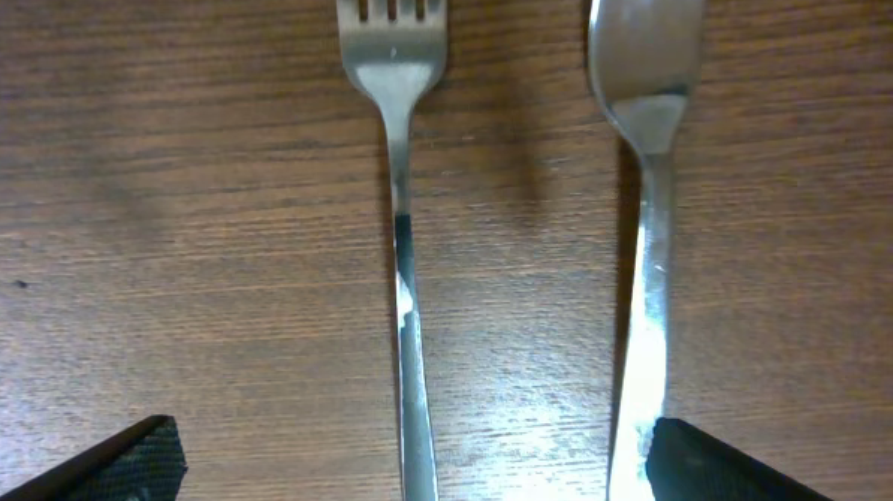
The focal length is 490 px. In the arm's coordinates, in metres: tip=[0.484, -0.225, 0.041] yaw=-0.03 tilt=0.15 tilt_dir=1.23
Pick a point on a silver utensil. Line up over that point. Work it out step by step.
Silver utensil: at (392, 38)
Where the gripper would land: (403, 343)
Error right in the image ≈ -0.003 m
Error up in the image ≈ 0.078 m
Image right, in the arm's axes = (cos(yaw), sin(yaw)) = (cos(-0.03), sin(-0.03)) = (1.000, -0.030)
Image up, in the arm's axes = (-sin(yaw), cos(yaw)) = (0.030, 1.000)
Move = error right × image right + error up × image up = -0.003 × (1.000, -0.030) + 0.078 × (0.030, 1.000) = (-0.001, 0.078) m
Goal = tip + move = (0.484, -0.225) + (-0.001, 0.078) = (0.483, -0.147) m
Distance to move = √((-0.001)² + 0.078²) = 0.078 m
Lined up to begin with (within 0.02 m)? 0.078 ≥ 0.02, so no
